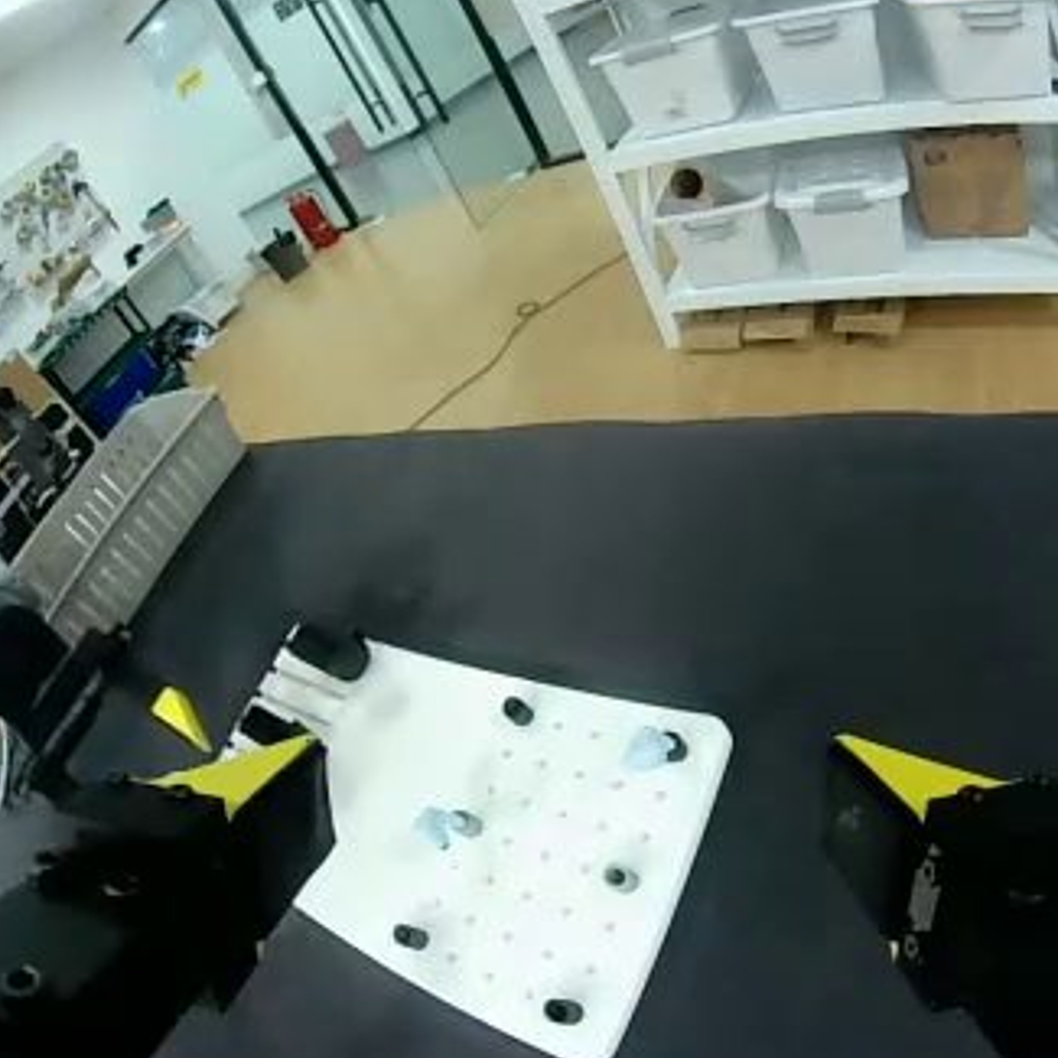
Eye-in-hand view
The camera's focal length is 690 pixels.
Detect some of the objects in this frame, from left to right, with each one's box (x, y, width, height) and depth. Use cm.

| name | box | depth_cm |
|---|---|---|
| gray plastic crate | [13, 387, 231, 254] | 51.2 |
| white storage bin | [589, 7, 160, 123] | 123.6 |
| white storage bin | [654, 189, 131, 97] | 153.2 |
| white storage bin | [775, 140, 133, 137] | 132.7 |
| cardboard box | [908, 127, 124, 111] | 128.4 |

